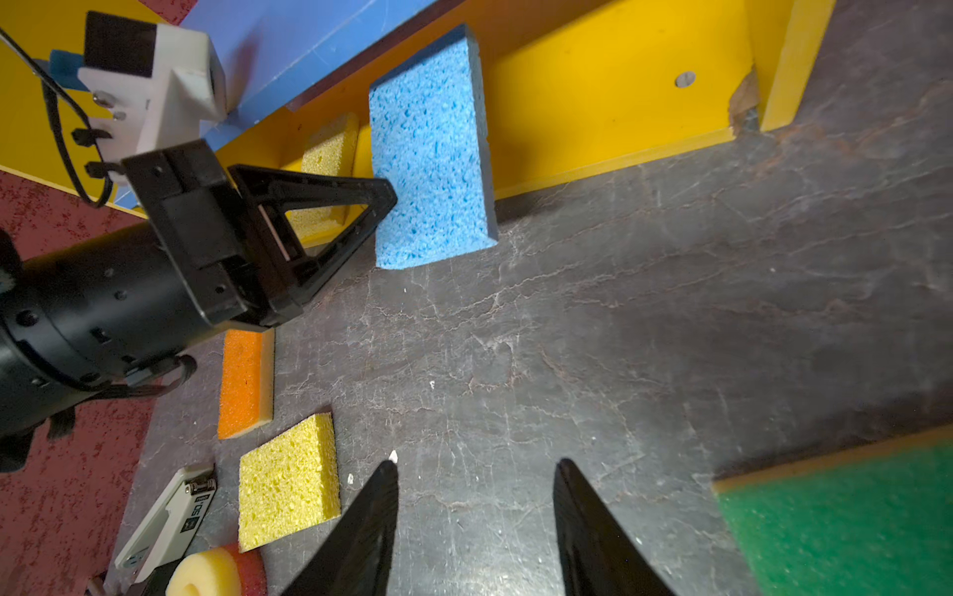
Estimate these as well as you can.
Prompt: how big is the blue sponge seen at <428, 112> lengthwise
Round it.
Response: Best guess, 11 cm.

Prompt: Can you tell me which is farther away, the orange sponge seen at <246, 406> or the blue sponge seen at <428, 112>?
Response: The orange sponge is further.

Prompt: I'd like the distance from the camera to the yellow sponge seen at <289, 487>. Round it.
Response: Maybe 28 cm.

